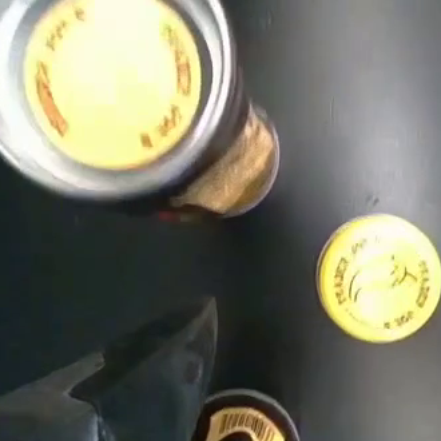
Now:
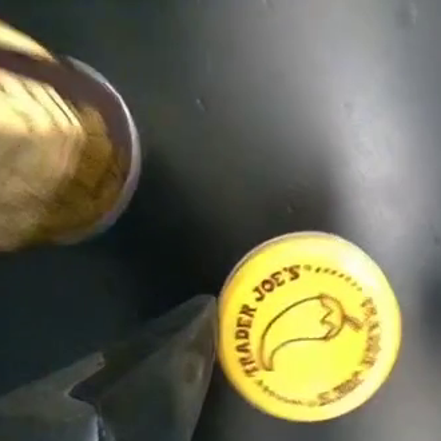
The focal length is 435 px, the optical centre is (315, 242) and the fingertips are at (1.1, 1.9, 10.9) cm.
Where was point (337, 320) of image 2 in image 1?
[401, 274]
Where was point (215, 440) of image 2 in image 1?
[304, 355]
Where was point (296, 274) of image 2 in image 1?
[374, 241]
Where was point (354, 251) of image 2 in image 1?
[413, 229]
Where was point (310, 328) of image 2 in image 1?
[382, 277]
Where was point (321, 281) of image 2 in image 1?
[391, 246]
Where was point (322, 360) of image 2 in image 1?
[388, 299]
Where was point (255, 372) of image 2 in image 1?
[345, 302]
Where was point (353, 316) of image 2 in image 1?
[412, 272]
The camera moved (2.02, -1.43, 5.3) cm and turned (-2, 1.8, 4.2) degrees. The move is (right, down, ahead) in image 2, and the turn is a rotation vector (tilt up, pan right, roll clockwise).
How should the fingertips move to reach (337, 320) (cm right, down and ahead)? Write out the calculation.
Match in image 1: (401, 274)
Lens distortion: small
Without the rotation = (401, 274) rotated by (2, -1.8, -4.2) degrees = (388, 253)
Shift in y = 253 - 320 = -67 px
Pixels from centre = 253 - 242 = 11 px
Depth = (focal length × move down - pixels from centre × move ahead) / shift = (435 × (-1.43) - 11 × 5.3) / (-67) = (-622.05 - 58.3) / (-67) = -680.35 / (-67) = 10.2 cm
Right of the camera = (x - centre x) × depth / focal length = (337 - 315) × 10.2 / 435 = 0.5 cm
Down from the camera = (y - centre y) × depth / focal length = (320 - 242) × 10.2 / 435 = 1.8 cm
From the fingertips = (right, down, depth) - fingertips = (0.5, 1.8, 10.2) - (1.1, 1.9, 10.9) = (-0.6, -0.1, -0.7) cm
Between the fingers? yes
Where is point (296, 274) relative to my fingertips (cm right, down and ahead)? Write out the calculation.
Match in image 1: (374, 241)
Lens distortion: small
Without the rotation = (374, 241) rotated by (2, -1.8, -4.2) degrees = (359, 222)
Shift in x = 359 - 296 = 63 px
Pixels from centre = 359 - 315 = 44 px
Depth = (focal length × move right - pixels from centre × move ahead) / shift = (435 × 2.02 - 44 × 5.3) / 63 = (878.7 - 233.2) / 63 = 645.5 / 63 = 10.2 cm
Right of the camera = (x - centre x) × depth / focal length = (296 - 315) × 10.2 / 435 = -0.4 cm
Down from the camera = (y - centre y) × depth / focal length = (274 - 242) × 10.2 / 435 = 0.8 cm
From the fingertips = (right, down, depth) - fingertips = (-0.4, 0.8, 10.2) - (1.1, 1.9, 10.9) = (-1.5, -1.1, -0.7) cm
Between the fingers? maybe
